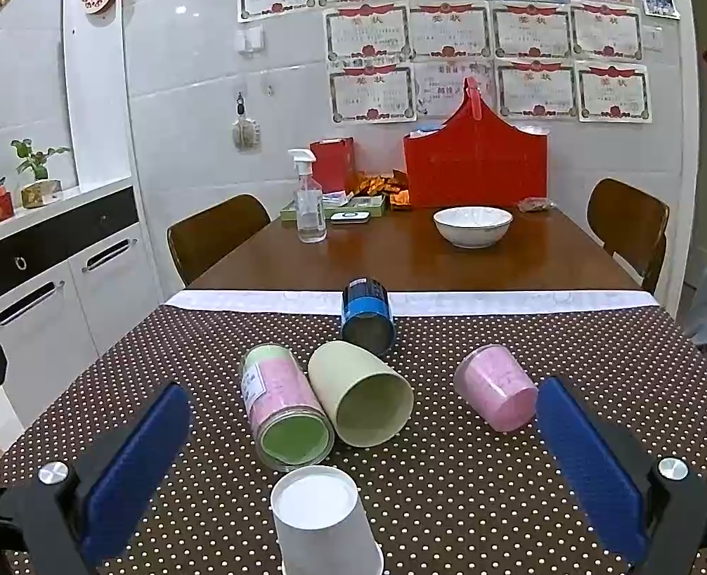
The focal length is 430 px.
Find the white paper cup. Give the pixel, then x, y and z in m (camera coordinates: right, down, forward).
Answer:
[326,535], at (-0.016, 0.144, 0.221)

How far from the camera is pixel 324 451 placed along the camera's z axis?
37.3 centimetres

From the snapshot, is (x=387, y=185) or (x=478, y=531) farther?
(x=387, y=185)

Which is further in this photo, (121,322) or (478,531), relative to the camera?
(121,322)

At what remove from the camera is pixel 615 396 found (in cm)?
39.8

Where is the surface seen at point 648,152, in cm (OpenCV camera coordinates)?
(103.0, -45.6, 120.3)

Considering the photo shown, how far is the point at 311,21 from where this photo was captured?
1.250m

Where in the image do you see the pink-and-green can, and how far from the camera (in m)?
[284, 405], 0.358 m

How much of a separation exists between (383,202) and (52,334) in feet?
3.779

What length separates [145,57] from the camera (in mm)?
1388

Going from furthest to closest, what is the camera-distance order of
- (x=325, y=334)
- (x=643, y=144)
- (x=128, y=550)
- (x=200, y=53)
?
(x=200, y=53)
(x=643, y=144)
(x=325, y=334)
(x=128, y=550)

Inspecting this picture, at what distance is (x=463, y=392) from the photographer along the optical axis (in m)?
0.412

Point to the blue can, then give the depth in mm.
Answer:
[368,313], 517 mm

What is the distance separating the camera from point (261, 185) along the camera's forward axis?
1.517 m

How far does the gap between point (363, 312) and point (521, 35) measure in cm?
117.1

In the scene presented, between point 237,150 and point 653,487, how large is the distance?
159.0cm

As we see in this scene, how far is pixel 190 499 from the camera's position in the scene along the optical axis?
338mm

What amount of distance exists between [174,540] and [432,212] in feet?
3.465

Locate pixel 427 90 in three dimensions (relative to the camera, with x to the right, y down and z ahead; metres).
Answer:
(0.239, -0.634, 1.284)

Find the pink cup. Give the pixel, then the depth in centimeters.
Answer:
(495, 387), 37.7 centimeters

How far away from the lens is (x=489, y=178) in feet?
3.843
